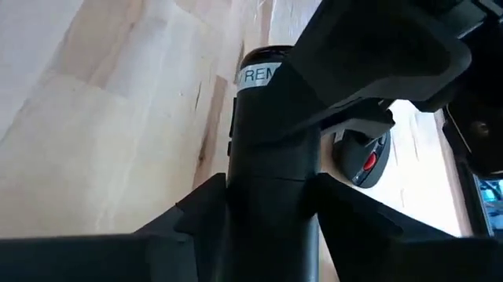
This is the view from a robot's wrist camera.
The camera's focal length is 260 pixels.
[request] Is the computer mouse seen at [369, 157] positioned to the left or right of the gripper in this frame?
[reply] Right
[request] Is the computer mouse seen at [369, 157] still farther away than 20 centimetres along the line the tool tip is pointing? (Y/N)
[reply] N
